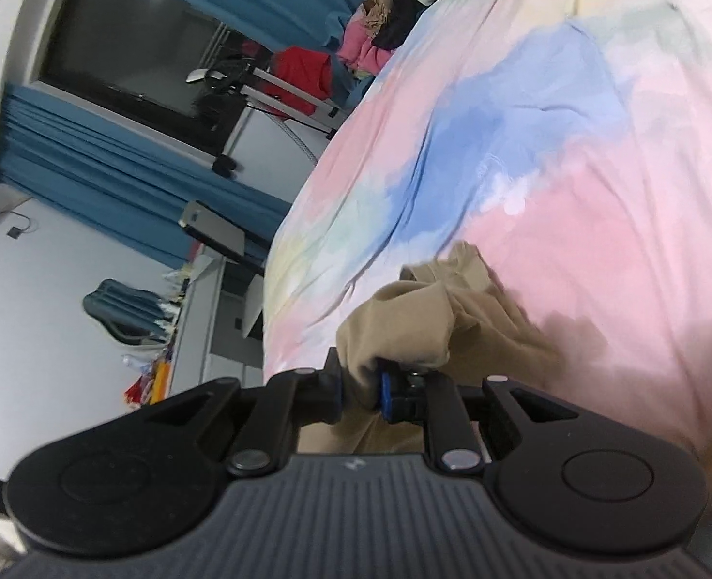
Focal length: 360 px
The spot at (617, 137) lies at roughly 238 millimeters from the camera.
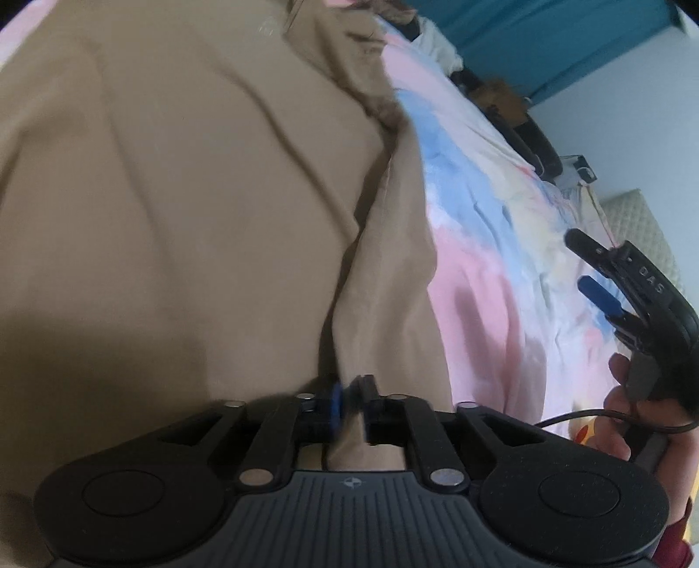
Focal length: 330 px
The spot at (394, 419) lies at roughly 99 millimeters from the camera.
